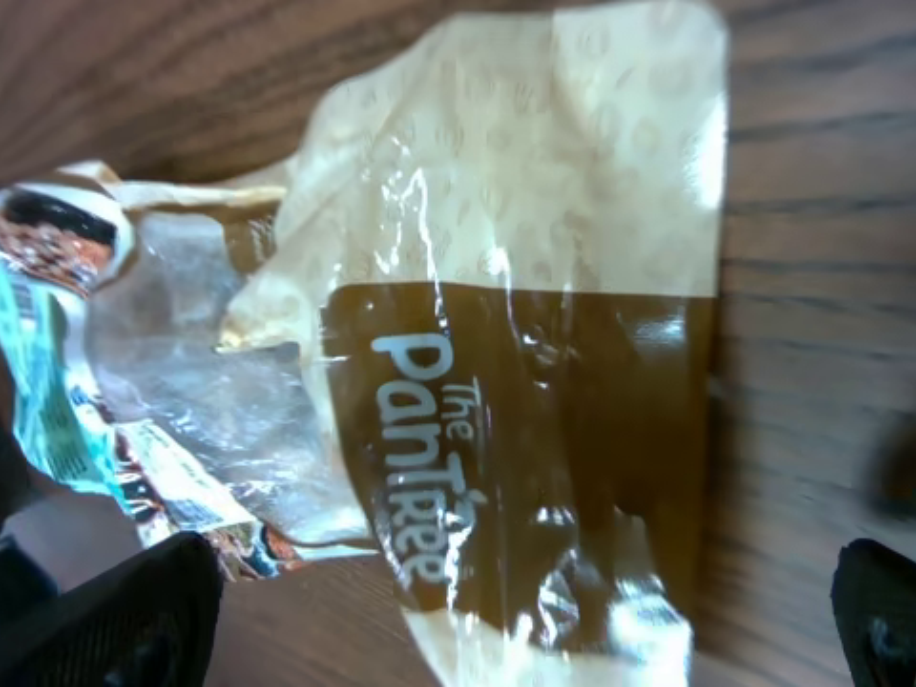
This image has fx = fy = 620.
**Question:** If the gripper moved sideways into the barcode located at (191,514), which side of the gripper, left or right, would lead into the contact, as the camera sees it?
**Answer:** Left

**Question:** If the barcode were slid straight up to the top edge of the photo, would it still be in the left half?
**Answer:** Yes

